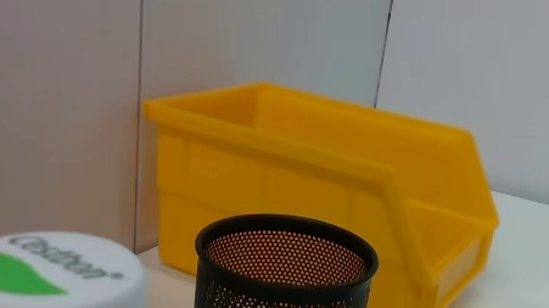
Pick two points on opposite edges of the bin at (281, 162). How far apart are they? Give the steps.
Physical size: about 23.5 cm
Edge pixels: (159, 172), (488, 251)
Size in the image = sqrt((488 - 159)^2 + (251 - 172)^2) = 338 px
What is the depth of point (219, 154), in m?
0.47
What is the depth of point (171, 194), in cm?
50.3
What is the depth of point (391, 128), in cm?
54.9
